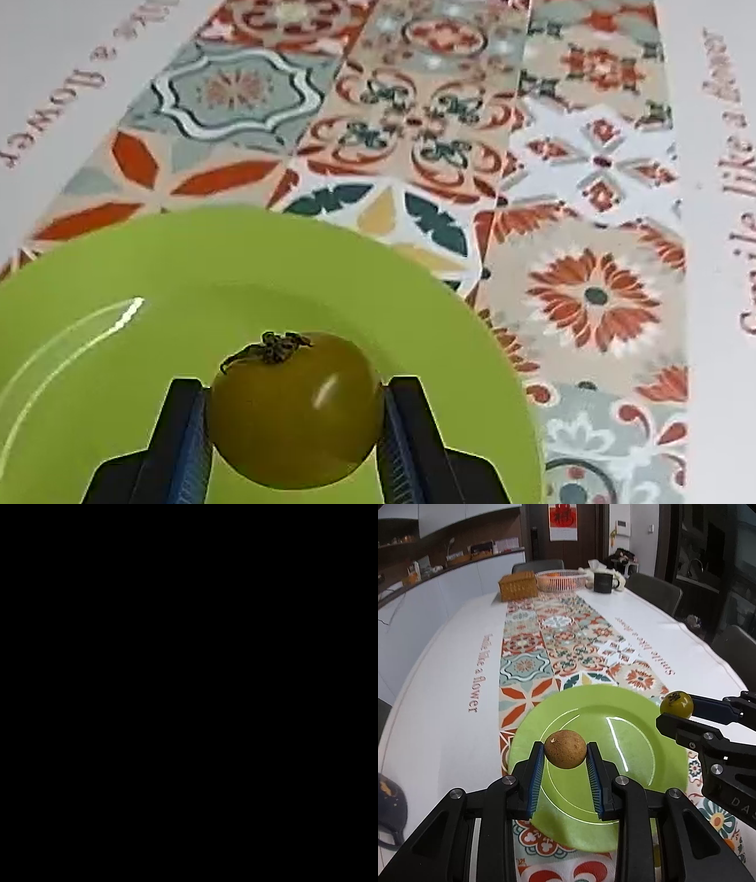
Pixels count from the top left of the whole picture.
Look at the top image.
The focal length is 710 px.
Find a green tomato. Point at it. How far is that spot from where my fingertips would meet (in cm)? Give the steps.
Where the fingertips would meet: at (300, 404), depth ~ 12.9 cm
Green tomato: at (292, 409), depth ~ 10.6 cm
Forward = object depth - fingertip depth = 10.6 - 12.9 = -2.3 cm
Right of the fingertips ~ -0.1 cm
Down from the fingertips ~ -0.6 cm
Straight-line distance = sqrt(forward**2 + right**2 + down**2) = sqrt((-2.3)**2 + (-0.1)**2 + (-0.6)**2) = 2.4 cm
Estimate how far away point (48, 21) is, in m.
0.46
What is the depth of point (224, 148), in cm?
34.9
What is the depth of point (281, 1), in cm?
45.7
